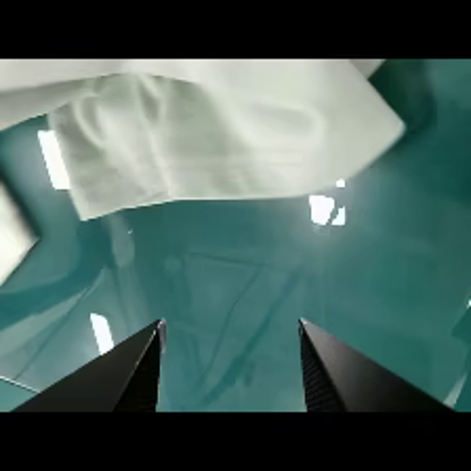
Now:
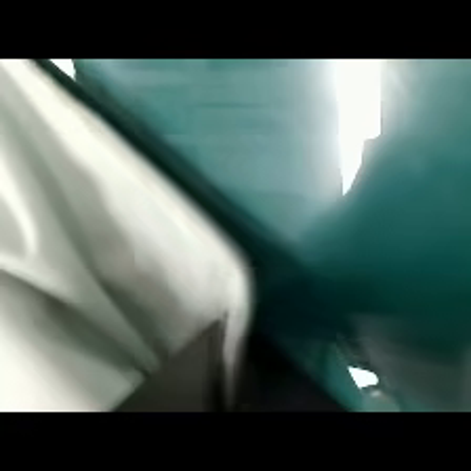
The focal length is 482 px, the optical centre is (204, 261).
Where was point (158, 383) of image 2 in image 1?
on the gripper
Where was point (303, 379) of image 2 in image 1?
on the gripper
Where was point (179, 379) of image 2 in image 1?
on the gripper
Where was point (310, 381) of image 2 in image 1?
on the gripper
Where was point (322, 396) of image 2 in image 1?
on the gripper
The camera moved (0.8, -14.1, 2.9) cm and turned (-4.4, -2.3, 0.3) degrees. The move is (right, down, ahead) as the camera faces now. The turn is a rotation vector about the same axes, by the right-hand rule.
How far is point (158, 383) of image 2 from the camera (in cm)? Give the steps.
Same point in image 1: it moves with the camera, so can't triangulate
Estimated depth ≈ 11.6 cm
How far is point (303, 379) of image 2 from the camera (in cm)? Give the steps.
Same point in image 1: it moves with the camera, so can't triangulate
Estimated depth ≈ 12.1 cm
